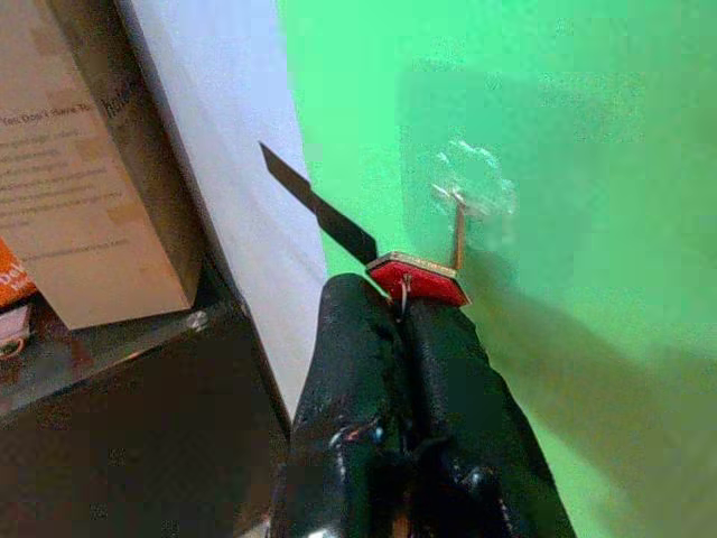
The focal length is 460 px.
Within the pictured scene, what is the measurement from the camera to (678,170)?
0.06 metres

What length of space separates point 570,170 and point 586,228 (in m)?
0.01

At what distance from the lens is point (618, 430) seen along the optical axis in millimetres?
94

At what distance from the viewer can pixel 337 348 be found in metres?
0.07

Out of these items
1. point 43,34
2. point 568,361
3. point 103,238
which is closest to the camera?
point 568,361

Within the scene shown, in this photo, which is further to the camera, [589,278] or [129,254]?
[129,254]

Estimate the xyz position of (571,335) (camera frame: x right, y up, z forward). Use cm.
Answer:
(4.5, -1.5, 9.3)

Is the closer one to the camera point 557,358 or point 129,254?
point 557,358

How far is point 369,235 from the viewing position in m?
0.16

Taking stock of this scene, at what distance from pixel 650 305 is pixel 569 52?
1.70 inches

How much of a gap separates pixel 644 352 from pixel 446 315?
3.6 cm

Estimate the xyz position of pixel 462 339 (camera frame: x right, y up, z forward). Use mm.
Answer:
(20, -14, 83)

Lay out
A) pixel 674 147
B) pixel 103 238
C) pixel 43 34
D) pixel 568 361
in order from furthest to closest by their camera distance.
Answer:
pixel 103 238
pixel 43 34
pixel 568 361
pixel 674 147

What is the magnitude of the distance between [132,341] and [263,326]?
159mm

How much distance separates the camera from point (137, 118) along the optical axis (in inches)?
19.48

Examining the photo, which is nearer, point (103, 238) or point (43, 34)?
point (43, 34)

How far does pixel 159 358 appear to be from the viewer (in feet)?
1.76

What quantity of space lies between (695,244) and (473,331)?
3.9 centimetres

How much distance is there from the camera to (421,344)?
0.260 feet

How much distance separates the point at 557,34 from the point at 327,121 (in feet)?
0.32

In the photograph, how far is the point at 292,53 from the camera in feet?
0.52

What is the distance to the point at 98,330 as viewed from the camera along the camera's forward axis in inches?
21.99

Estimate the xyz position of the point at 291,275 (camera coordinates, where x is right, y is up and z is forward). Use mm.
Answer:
(-43, -7, 304)
